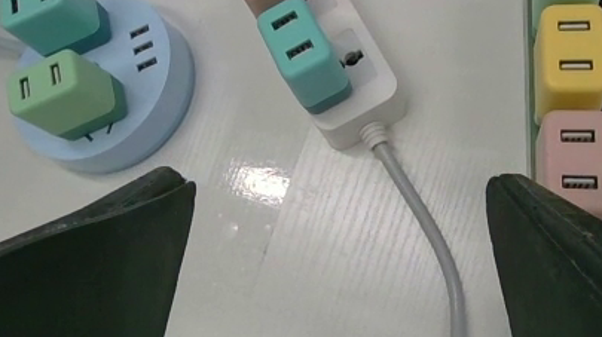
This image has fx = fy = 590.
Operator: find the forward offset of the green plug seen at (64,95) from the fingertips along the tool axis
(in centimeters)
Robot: 10.8 centimeters in the pointing direction.
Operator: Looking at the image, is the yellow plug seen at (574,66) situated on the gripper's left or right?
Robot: The answer is right.
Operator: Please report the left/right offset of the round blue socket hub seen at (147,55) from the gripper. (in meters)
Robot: 0.114 meters to the left.
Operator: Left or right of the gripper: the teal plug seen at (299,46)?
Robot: Left, judging by the image.
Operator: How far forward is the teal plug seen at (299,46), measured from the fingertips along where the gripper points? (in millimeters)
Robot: It's 110 millimeters.
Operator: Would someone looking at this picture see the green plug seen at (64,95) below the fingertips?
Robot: No.
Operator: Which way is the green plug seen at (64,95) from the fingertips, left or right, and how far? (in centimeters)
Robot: About 13.8 centimeters to the left, I think.
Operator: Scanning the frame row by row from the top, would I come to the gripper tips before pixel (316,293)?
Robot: Yes.
